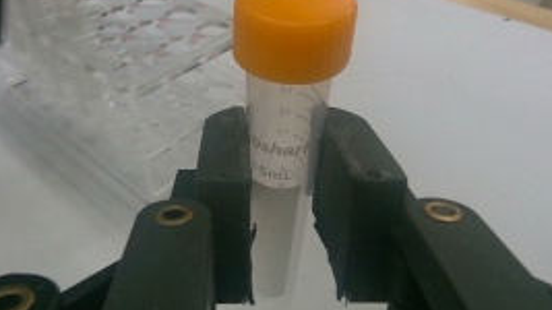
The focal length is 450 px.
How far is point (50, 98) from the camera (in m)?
0.277
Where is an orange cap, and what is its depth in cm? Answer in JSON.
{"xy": [294, 5], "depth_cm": 6.5}
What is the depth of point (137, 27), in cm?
22.6
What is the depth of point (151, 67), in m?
0.201
